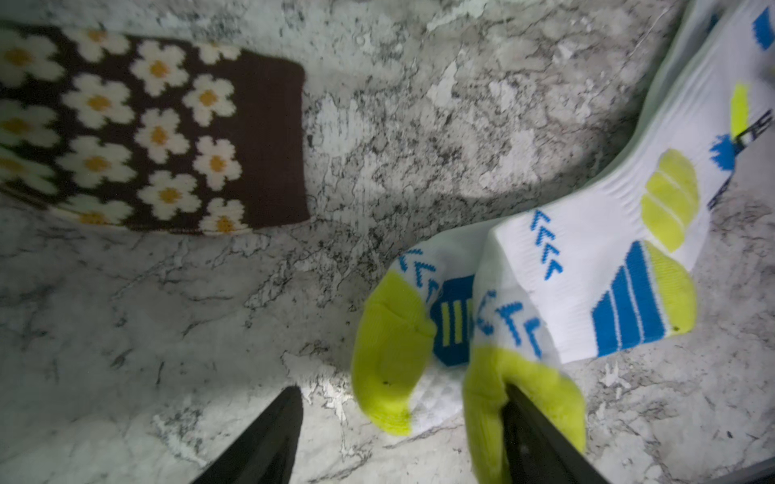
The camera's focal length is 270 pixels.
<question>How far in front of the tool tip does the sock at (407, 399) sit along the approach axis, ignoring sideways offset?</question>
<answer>1.5 centimetres</answer>
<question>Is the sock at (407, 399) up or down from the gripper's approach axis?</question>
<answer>down</answer>
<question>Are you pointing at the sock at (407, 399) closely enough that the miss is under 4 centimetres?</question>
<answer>yes</answer>
